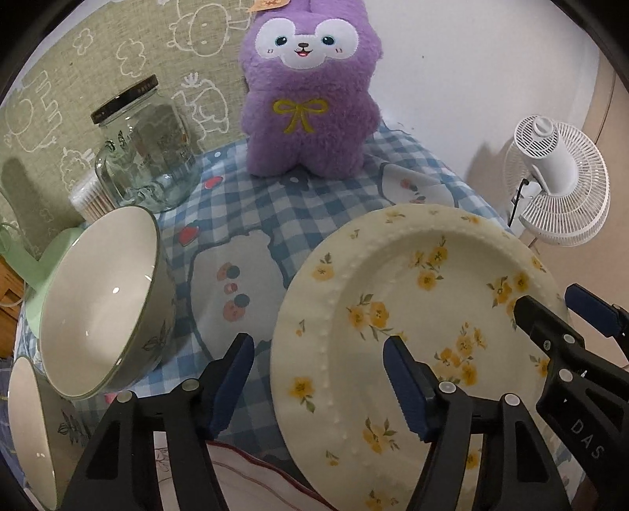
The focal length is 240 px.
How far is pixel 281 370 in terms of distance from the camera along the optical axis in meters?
0.102

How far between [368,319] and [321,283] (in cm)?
3.4

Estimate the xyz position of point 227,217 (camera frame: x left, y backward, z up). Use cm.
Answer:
(7.9, -19.9, 5.1)

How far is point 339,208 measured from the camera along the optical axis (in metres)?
0.197

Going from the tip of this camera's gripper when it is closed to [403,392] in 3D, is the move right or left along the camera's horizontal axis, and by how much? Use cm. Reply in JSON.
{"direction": "right", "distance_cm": 3.3}

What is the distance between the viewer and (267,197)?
0.207 meters

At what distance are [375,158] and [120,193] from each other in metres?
0.270

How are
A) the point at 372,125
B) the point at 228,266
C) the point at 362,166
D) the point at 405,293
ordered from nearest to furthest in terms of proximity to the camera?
the point at 405,293 < the point at 228,266 < the point at 372,125 < the point at 362,166

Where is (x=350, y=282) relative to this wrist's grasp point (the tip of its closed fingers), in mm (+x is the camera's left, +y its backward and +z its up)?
(-19, -2, 30)

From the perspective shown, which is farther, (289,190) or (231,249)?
(289,190)

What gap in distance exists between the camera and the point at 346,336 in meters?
0.122

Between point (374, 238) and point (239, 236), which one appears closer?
point (374, 238)

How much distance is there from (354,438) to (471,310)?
11.2cm

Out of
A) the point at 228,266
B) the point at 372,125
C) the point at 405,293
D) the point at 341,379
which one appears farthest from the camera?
the point at 372,125

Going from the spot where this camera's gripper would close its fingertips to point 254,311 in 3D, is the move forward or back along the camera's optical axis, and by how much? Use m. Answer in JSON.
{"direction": "forward", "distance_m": 0.022}

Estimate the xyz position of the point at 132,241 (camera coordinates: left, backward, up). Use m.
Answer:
(0.118, -0.121, 0.021)

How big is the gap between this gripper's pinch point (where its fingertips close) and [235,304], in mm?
62

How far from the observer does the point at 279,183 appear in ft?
0.707

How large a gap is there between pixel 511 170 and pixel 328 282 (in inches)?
21.91

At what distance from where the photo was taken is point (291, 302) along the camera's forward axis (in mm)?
120

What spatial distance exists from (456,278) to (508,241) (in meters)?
0.055

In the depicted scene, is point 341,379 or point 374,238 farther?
point 374,238

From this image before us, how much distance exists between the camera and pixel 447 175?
21.6 centimetres

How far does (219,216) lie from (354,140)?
0.140 meters

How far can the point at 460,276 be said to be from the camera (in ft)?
0.482

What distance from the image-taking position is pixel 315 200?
7.95 inches

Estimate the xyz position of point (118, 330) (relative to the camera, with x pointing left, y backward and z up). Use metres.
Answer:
(0.139, -0.123, -0.039)
